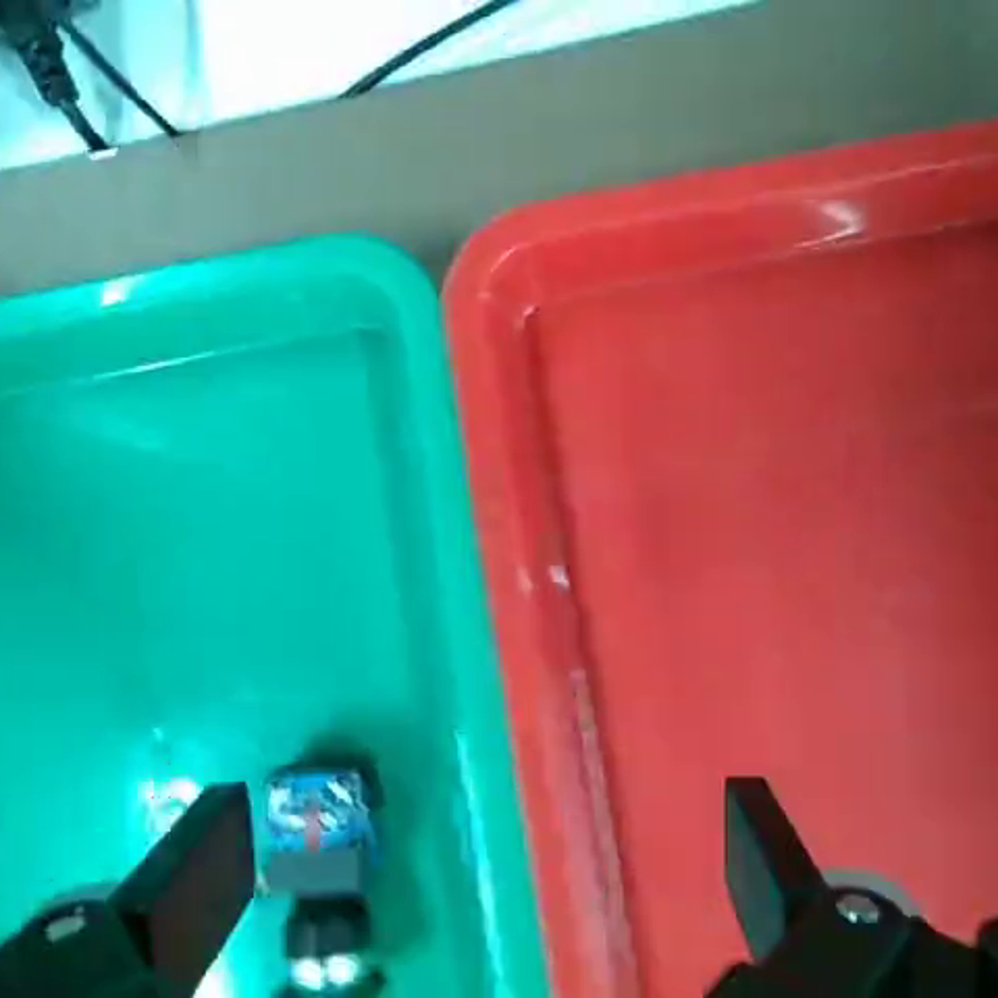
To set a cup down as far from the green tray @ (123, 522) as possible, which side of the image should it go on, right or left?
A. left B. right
B
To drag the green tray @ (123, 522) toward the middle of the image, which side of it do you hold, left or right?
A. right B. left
A
